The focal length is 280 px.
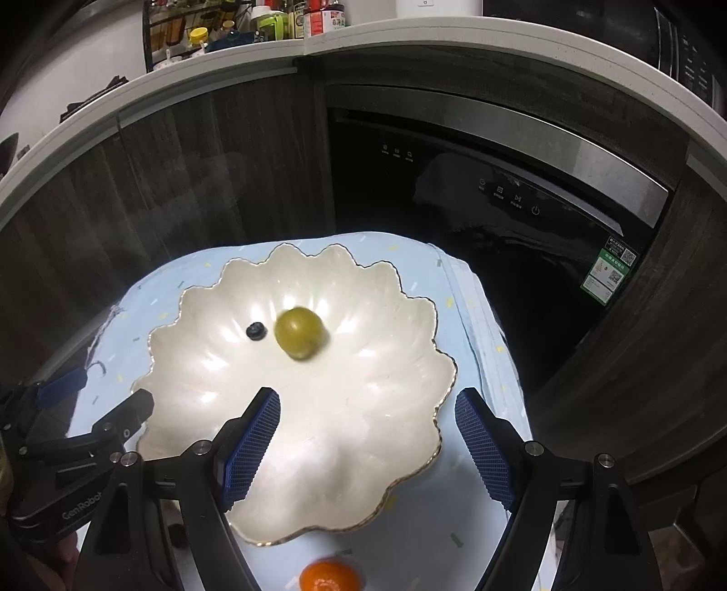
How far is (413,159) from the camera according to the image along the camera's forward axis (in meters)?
0.396

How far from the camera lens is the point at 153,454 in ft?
0.507

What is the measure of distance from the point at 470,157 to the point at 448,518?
41.1cm

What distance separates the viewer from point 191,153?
0.379m

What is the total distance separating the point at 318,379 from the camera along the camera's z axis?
263 millimetres

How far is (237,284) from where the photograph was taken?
0.293 meters

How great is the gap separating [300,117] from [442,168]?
0.347 m

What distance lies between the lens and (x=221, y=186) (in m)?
0.468

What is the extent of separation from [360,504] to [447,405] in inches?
5.04

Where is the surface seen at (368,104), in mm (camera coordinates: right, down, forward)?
(1, -358, 384)

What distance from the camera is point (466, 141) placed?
1.023 ft

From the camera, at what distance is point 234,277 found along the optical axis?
11.44 inches

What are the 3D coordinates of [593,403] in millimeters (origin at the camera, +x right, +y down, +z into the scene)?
(372, 150, 331)

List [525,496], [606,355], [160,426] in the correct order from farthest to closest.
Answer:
1. [606,355]
2. [160,426]
3. [525,496]

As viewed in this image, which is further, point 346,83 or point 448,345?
point 346,83

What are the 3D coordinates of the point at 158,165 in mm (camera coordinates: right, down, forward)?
(-376, -265, 344)

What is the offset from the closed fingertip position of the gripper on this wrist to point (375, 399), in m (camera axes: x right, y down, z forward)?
(0.006, 0.042, 0.116)

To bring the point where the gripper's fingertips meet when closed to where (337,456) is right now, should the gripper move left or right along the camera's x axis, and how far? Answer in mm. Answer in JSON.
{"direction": "left", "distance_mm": 26}

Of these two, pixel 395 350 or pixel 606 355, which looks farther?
pixel 606 355

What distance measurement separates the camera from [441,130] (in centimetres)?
32.9

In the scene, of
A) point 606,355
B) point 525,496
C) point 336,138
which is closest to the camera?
point 525,496

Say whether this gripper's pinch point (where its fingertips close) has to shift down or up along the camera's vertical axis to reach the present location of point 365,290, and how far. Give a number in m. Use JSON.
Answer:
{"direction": "up", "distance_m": 0.059}

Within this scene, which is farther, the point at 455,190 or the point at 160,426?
the point at 455,190

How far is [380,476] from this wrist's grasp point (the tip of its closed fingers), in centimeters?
9.2

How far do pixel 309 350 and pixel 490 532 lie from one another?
23.8 centimetres

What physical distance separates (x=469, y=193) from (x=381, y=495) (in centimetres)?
38.0

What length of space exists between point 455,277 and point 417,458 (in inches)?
9.38
